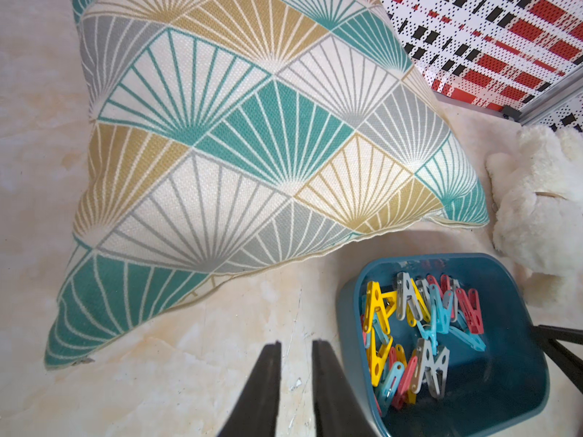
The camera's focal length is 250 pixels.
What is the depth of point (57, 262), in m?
0.23
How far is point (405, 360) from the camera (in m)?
0.30
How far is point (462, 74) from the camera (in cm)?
56.8
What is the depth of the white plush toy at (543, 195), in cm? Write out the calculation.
True span ≈ 27.1 cm
Endpoints: (537, 126), (554, 300)
Span in pixels = √((554 − 537)² + (300 − 126)²) = 175 px
Distance = focal length × true span ÷ span in pixels = 250 × 27.1 ÷ 175 = 38.7 cm
